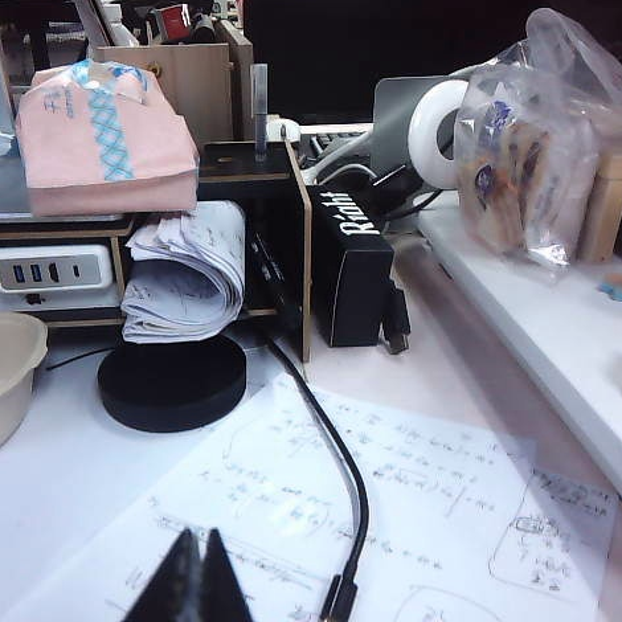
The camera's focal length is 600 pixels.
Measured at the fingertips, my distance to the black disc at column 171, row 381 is 0.303 m.
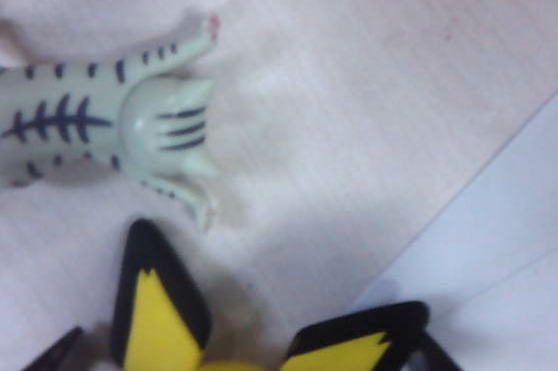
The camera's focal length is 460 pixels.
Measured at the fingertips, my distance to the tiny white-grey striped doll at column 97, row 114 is 0.053 m.
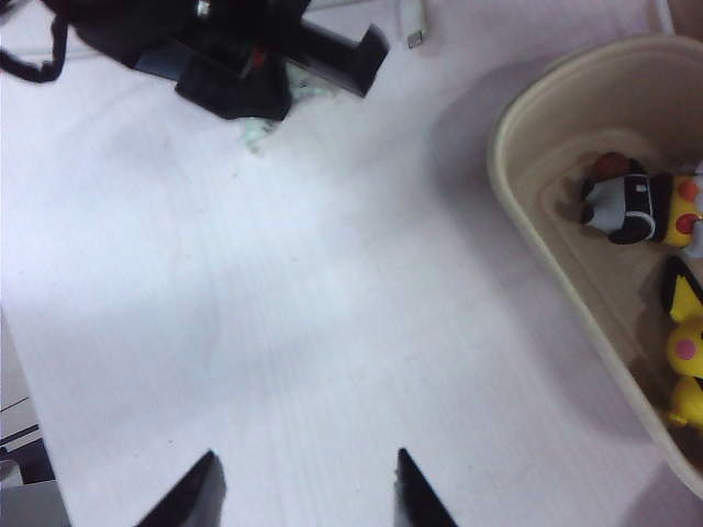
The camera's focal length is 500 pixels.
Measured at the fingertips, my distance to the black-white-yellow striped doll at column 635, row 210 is 0.184 m.
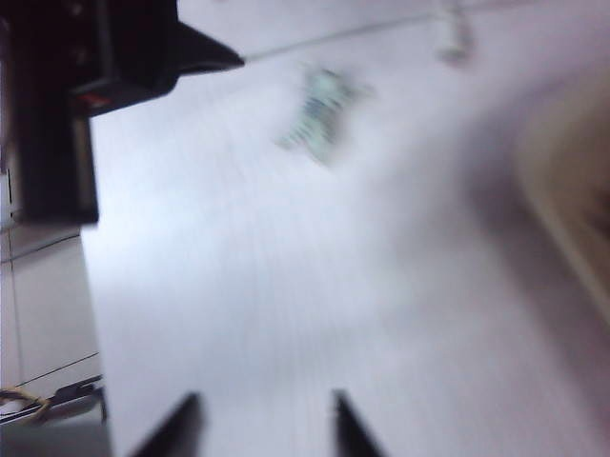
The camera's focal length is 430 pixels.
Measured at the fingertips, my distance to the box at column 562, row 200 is 0.186 m.
